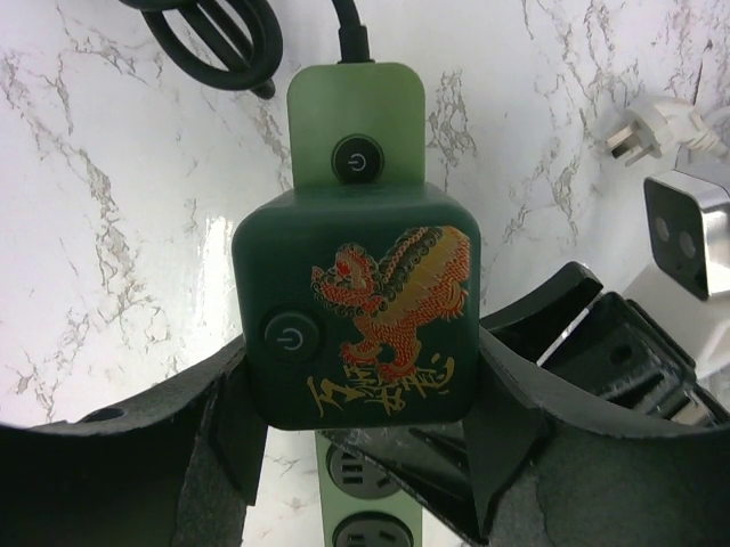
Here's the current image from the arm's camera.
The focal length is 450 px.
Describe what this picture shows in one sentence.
Black gripper fingers surround a dark green box with a red and gold creature on it, over a light green power strip on a white marble-patterned surface.
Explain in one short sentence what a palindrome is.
A palindrome is a word or phrase that reads the same forwards and backwards.
Estimate the true distance between the plug at [658, 125] and the point at [370, 476].
~23.1 centimetres
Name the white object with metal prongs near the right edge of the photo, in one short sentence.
It is an electrical plug.
Please report the distance between the lens and the plug at [658, 125].
~23.7 centimetres
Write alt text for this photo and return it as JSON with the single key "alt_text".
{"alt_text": "A black gripper around a dark green box decorated with a red and gold creature, above a marbled white surface."}
